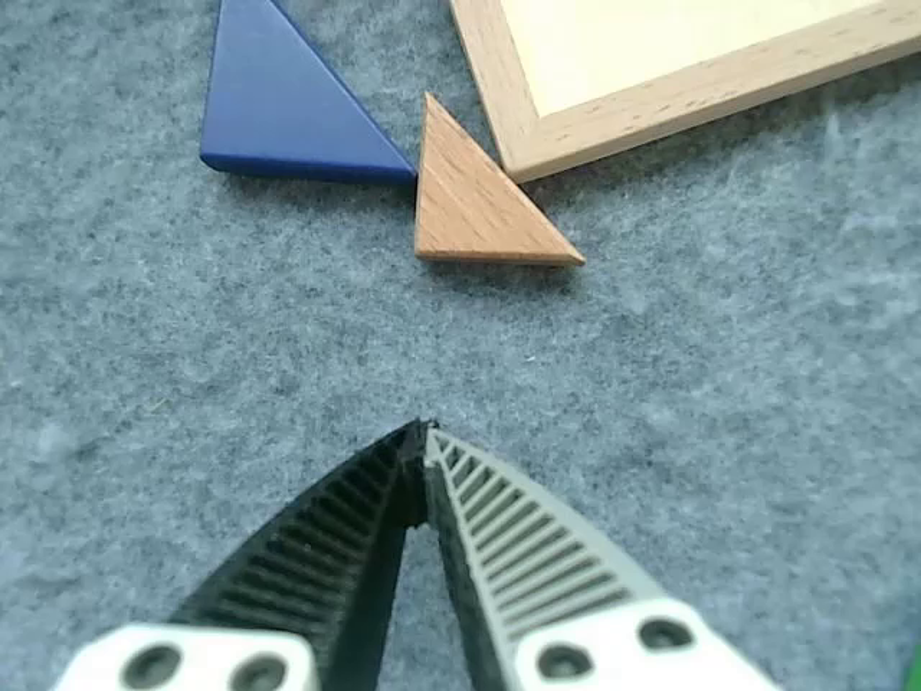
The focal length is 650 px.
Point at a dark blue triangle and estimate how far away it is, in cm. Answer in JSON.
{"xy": [281, 105], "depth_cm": 13.7}
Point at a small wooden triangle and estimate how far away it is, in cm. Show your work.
Pixel: (475, 209)
Opposite edges: (422, 256), (507, 175)
Span in pixels = sqrt((507 - 422)^2 + (256 - 175)^2) = 117 px
Physical span: about 2.3 cm
Depth = focal length * physical span / span in pixels = 650 * 2.3 / 117 = 12.8 cm
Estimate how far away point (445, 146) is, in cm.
13.2
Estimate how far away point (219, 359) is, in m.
0.14
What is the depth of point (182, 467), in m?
0.14
